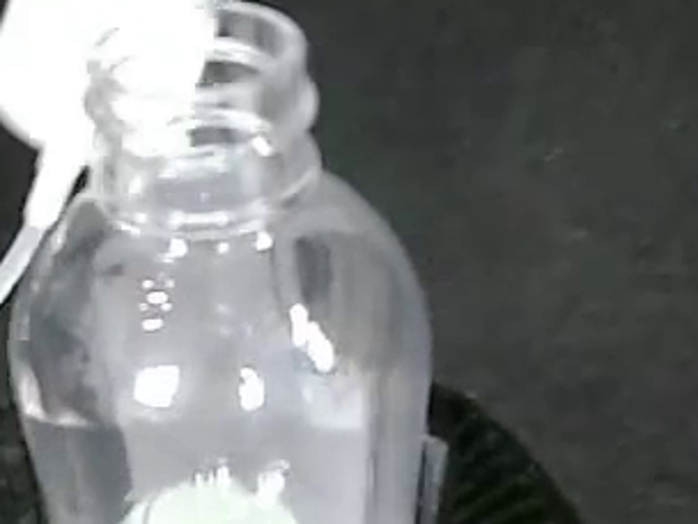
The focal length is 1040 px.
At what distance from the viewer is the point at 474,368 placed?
0.495 feet

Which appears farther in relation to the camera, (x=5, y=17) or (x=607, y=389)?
(x=607, y=389)

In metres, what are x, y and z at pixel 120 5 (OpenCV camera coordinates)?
(-0.027, -0.030, 0.122)

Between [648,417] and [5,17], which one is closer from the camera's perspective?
[5,17]

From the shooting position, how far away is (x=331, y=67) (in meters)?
0.126

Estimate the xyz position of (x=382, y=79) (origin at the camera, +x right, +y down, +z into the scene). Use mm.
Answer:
(4, -22, 127)

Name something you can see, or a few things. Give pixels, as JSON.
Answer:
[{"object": "clear bottle", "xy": [226, 444]}]

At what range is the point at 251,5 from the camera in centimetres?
12.2

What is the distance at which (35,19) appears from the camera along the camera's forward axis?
125 mm

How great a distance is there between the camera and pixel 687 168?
0.422ft

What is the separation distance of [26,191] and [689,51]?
8.6 cm

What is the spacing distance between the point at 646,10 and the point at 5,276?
0.096 m

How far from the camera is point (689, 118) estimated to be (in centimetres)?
12.5

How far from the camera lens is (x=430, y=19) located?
0.121 metres

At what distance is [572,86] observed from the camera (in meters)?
0.124

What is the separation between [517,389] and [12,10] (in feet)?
0.281
